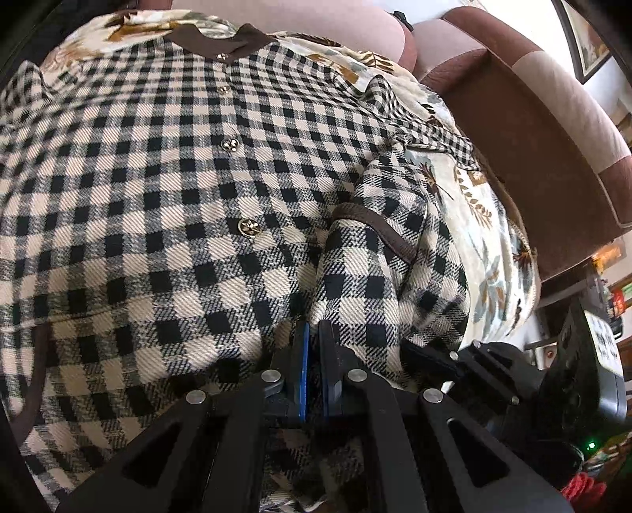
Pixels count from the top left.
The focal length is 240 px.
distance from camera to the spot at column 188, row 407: 6.0 cm
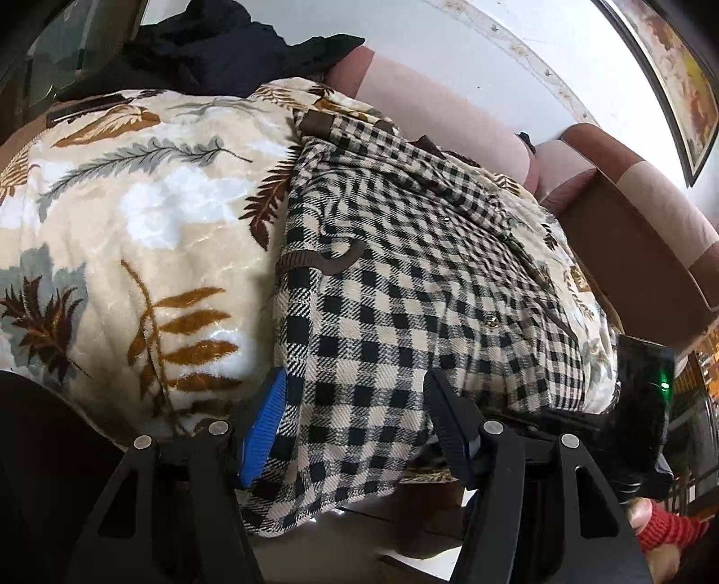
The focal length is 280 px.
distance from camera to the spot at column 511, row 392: 22.2 cm
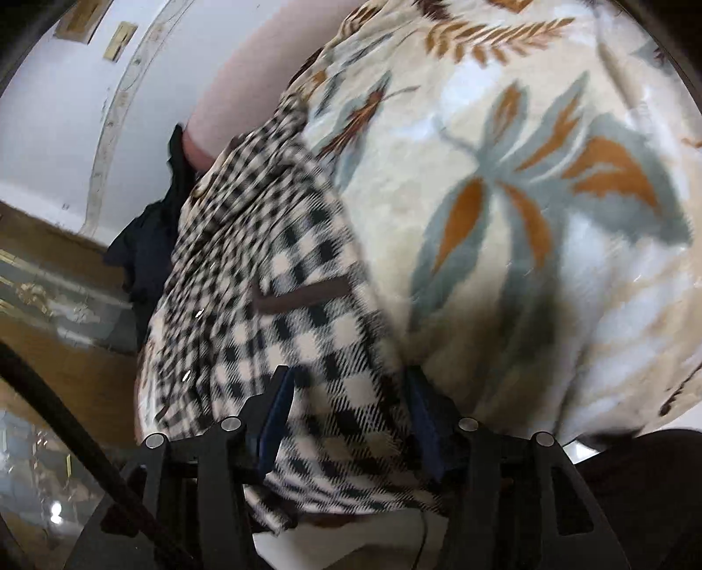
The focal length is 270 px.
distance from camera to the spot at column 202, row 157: 63.3 cm
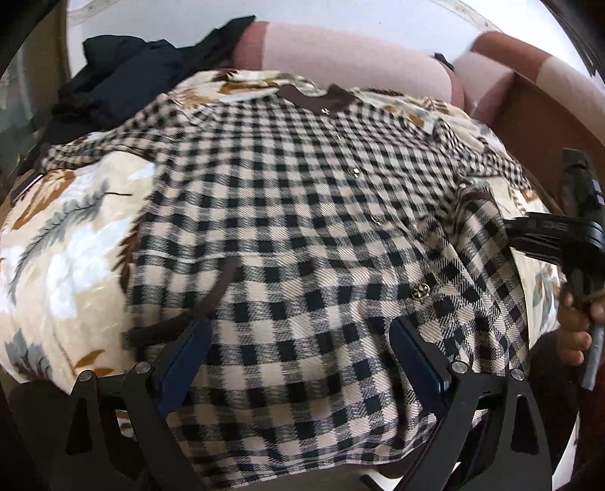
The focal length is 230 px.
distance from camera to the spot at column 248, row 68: 49.2 cm
